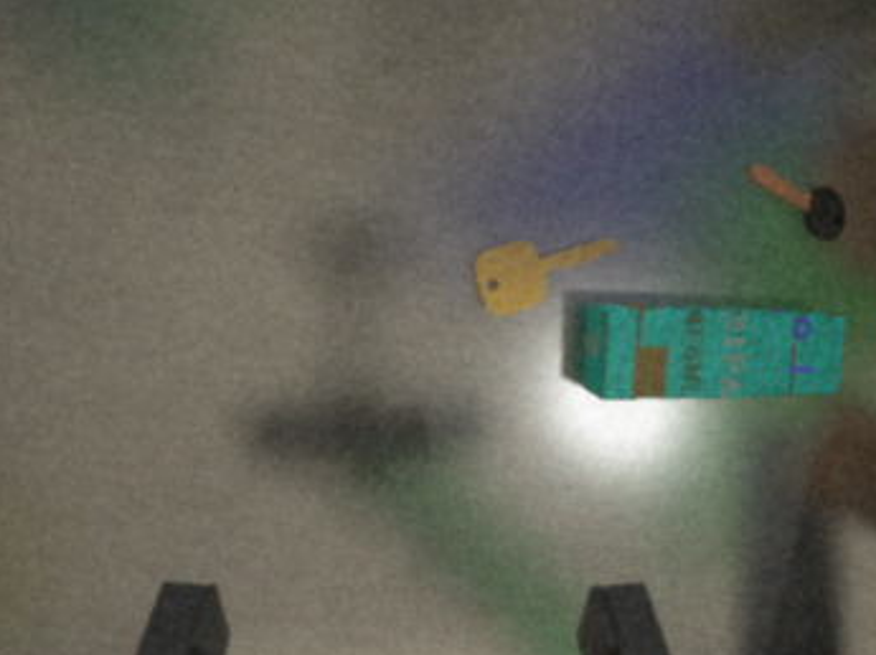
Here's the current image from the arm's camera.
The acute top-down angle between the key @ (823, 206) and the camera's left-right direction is 29°.
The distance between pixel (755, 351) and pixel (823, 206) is 0.071 m.
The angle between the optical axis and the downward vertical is 10°.
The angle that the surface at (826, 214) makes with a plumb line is 88°.
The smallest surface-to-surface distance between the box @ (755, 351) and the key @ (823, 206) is 0.029 m.
